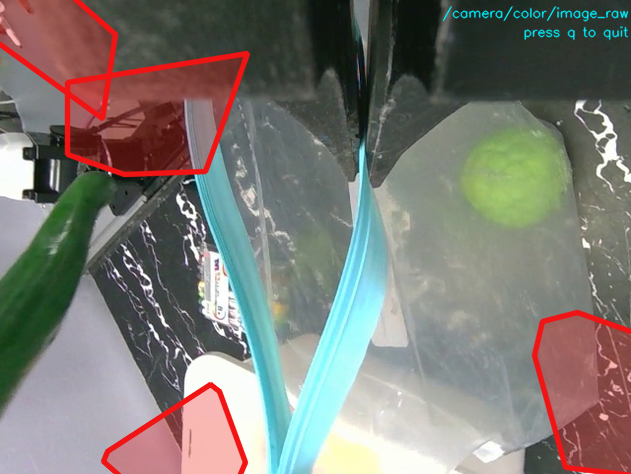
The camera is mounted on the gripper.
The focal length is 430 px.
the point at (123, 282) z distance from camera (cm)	69.9
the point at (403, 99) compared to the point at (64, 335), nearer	point at (403, 99)
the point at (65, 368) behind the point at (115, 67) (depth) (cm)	65.2
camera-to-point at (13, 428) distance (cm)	61.0
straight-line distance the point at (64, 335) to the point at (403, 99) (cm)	77.8
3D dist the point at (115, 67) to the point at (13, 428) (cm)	74.5
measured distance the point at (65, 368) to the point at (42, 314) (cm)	66.9
